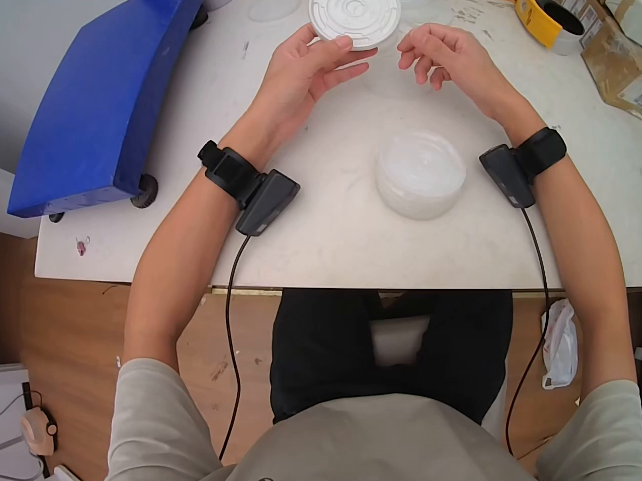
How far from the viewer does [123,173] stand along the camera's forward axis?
27.6 centimetres

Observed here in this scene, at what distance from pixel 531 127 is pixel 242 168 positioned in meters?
0.28

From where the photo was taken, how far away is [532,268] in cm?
28.2

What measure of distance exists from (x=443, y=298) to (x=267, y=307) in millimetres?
639

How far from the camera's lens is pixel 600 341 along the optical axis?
7.51 inches

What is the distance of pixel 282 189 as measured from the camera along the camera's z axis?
292 millimetres

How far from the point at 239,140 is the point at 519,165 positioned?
0.27 m

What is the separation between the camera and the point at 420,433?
11.86 inches

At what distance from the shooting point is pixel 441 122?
12.93 inches

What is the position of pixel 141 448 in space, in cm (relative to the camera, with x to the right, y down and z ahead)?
(-14.0, 15.3, 16.8)

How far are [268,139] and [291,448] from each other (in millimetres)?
325

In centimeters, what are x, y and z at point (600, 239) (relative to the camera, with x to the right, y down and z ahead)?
(27.0, -1.0, 21.2)

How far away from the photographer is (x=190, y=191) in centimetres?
28.0

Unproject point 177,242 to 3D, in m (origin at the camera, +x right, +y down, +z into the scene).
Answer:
(-0.133, -0.001, 0.268)

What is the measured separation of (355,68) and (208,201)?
20.4 centimetres

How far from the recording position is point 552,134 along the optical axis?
9.09 inches

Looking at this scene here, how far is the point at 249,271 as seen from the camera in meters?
0.32

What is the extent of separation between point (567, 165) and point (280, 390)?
0.56 m
